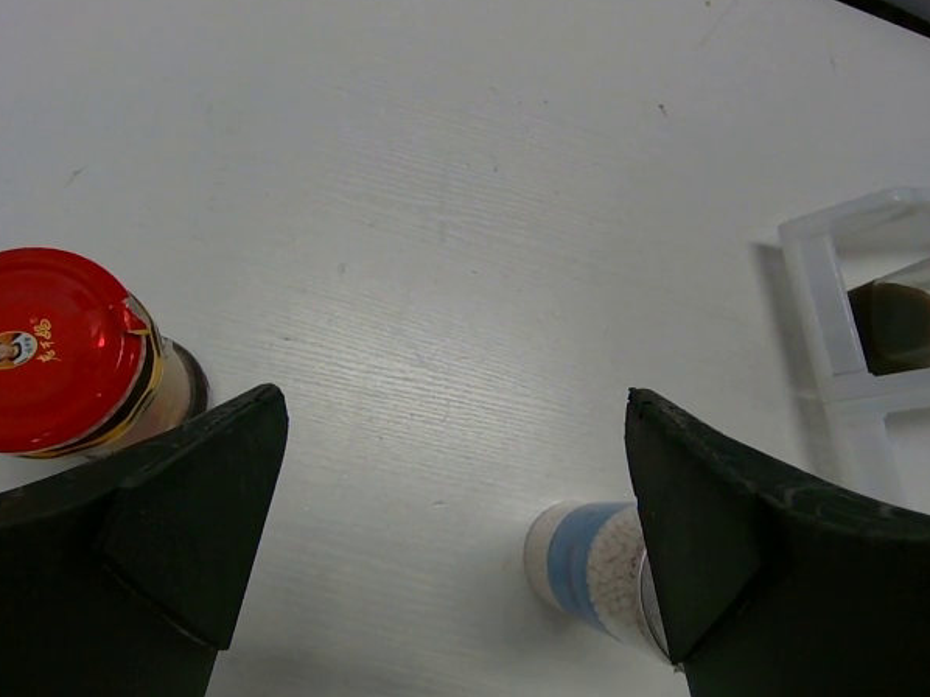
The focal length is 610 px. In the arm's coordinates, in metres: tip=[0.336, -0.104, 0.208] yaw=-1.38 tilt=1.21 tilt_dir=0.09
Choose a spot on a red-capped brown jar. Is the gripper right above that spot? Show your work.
Red-capped brown jar: pixel (87, 380)
Spot straight below the gripper: (371, 470)
Gap right in the image ≈ -0.102 m
Gap up in the image ≈ 0.014 m
Image right, in the arm's axes = (cos(yaw), sin(yaw)) = (cos(-1.38), sin(-1.38)) = (0.190, -0.982)
Image up, in the arm's axes = (-sin(yaw), cos(yaw)) = (0.982, 0.190)
Move = gap right × image right + gap up × image up = -0.102 × (0.190, -0.982) + 0.014 × (0.982, 0.190) = (-0.006, 0.103) m
Goal = tip + move = (0.336, -0.104) + (-0.006, 0.103) = (0.330, -0.001) m
Distance to move = √((-0.006)² + 0.103²) = 0.103 m
Lined up (within 0.02 m)? 0.103 ≥ 0.02, so no
